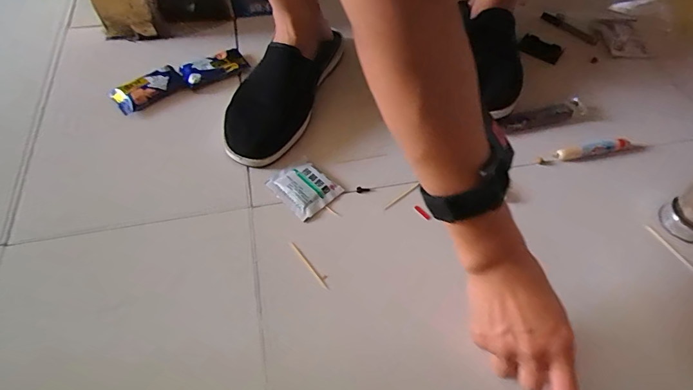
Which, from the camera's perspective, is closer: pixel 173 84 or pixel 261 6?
pixel 173 84

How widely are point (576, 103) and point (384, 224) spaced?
1.008 feet

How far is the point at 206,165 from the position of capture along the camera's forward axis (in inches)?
19.26

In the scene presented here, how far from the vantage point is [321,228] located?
0.423 m

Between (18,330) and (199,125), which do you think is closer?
(18,330)

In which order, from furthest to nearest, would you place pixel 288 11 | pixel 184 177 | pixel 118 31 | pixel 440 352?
1. pixel 118 31
2. pixel 184 177
3. pixel 288 11
4. pixel 440 352

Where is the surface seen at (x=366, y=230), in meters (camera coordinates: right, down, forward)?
(0.021, 0.038, 0.428)

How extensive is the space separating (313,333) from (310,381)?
0.148 feet

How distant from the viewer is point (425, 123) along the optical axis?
0.242 meters

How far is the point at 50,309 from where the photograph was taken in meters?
0.411

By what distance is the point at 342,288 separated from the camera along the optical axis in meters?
0.417

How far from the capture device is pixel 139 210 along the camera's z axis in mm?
436

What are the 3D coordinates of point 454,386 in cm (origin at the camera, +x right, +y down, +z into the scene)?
(9.9, 17.5, 36.6)

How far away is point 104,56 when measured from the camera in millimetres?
540

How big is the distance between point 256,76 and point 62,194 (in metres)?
0.249

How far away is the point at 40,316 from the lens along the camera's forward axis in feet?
1.328

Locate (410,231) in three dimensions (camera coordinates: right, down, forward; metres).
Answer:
(0.068, 0.039, 0.426)

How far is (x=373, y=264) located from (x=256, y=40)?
36.2 centimetres

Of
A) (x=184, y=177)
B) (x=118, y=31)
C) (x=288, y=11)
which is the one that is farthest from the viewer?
(x=118, y=31)

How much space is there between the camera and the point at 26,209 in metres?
0.411

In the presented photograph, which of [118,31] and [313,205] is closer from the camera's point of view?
[313,205]

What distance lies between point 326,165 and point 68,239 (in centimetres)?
27.5

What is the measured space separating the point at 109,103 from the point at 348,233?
0.347 metres
